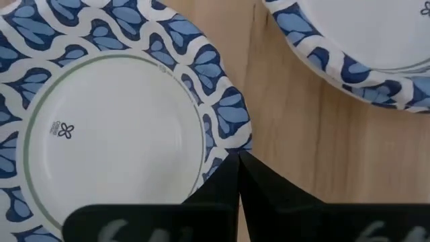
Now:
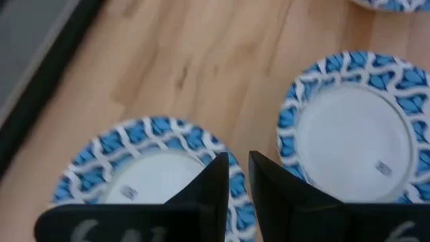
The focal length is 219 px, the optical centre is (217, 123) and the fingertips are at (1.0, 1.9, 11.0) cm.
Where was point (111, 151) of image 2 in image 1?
[5, 68]
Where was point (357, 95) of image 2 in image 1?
out of view
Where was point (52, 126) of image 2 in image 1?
out of view
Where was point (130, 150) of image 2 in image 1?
[37, 61]
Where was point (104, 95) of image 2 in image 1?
out of view
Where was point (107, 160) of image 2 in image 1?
[3, 84]
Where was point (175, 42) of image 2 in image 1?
out of view
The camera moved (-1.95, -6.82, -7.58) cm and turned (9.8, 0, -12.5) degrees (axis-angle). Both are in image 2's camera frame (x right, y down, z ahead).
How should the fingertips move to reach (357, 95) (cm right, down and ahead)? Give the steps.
In image 1: out of view, so can't triangulate
Estimated depth ≈ 24.8 cm
Right of the camera ≈ 16.1 cm
Down from the camera ≈ -3.2 cm
Offset = (right, down, depth) − fingertips = (16.1, -3.2, 24.8) − (1.0, 1.9, 11.0) = (15.1, -5.1, 13.8) cm
Between the fingers? no
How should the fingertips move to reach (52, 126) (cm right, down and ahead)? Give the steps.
In image 1: out of view, so can't triangulate
Estimated depth ≈ 25.4 cm
Right of the camera ≈ -19.5 cm
Down from the camera ≈ 0.3 cm
Offset = (right, down, depth) − fingertips = (-19.5, 0.3, 25.4) − (1.0, 1.9, 11.0) = (-20.5, -1.6, 14.4) cm
Between the fingers? no
